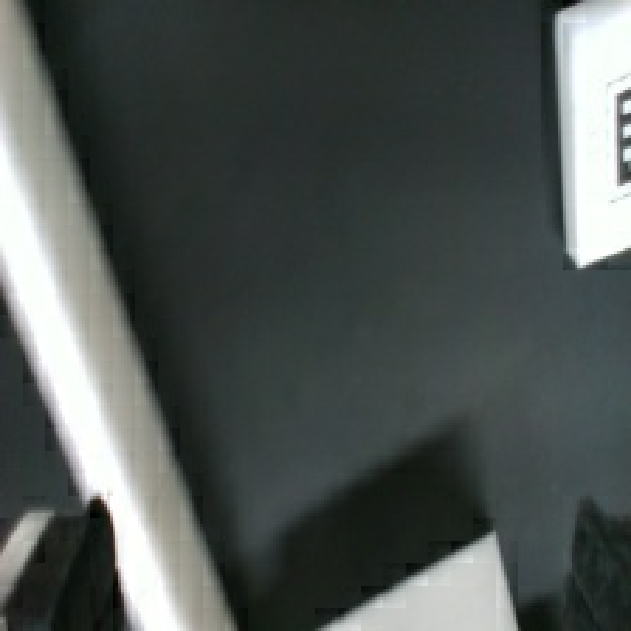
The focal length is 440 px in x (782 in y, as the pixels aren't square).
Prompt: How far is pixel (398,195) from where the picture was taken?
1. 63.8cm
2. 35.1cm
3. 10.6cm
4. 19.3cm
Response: 4

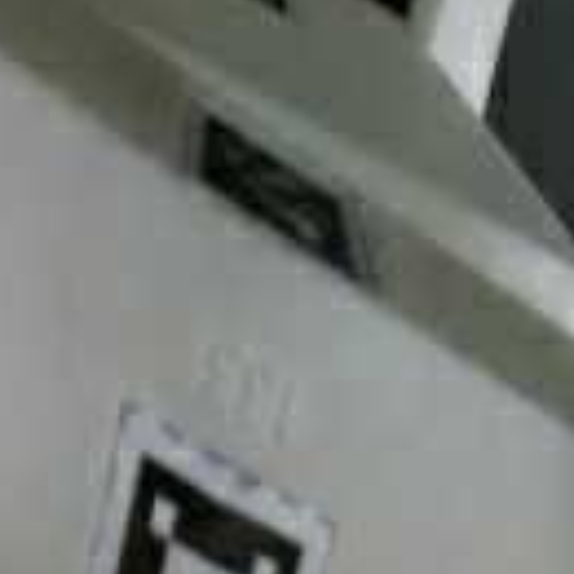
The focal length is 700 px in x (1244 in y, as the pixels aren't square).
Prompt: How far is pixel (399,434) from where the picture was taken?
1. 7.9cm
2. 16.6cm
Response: 1

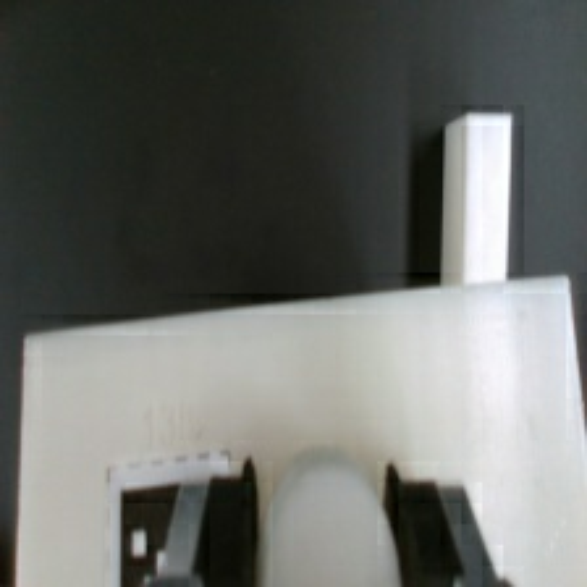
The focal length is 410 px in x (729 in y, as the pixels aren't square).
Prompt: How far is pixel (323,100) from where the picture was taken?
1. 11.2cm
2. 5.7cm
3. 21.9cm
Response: 3

